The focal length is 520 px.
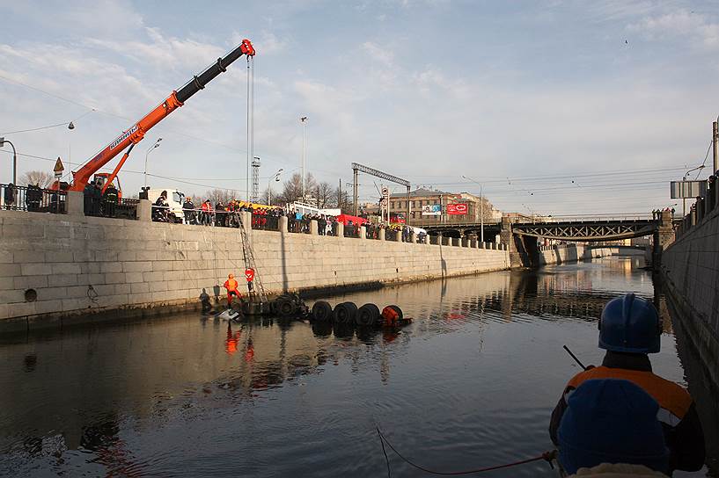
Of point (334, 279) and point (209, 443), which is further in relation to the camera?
point (334, 279)

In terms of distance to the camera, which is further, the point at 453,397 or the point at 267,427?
the point at 453,397

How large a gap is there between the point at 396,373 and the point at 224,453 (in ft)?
19.7

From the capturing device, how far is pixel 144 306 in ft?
73.9

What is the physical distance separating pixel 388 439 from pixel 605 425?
658 centimetres

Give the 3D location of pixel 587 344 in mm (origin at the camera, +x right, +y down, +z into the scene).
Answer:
(7862, 3627, 18062)

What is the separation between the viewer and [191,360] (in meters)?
14.1

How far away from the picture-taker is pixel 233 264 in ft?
92.6

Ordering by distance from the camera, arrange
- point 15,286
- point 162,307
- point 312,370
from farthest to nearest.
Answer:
point 162,307 → point 15,286 → point 312,370

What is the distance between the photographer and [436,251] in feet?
196

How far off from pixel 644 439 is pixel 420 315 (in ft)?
75.3

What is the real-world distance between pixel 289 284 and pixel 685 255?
22273 millimetres

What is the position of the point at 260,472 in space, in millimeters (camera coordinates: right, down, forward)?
(-1333, 3132, 7020)

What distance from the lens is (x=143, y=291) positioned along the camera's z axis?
22.6 meters

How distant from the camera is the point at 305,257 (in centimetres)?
3503

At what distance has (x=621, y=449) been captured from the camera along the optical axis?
227 centimetres

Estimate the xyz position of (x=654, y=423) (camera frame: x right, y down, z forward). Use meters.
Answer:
(1.29, 0.81, 2.29)

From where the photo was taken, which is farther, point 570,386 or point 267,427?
point 267,427

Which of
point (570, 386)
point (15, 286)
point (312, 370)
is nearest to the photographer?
point (570, 386)

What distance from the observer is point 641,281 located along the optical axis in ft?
187

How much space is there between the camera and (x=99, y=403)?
33.0 ft

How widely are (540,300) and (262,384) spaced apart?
87.1ft

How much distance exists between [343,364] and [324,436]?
5.43 meters
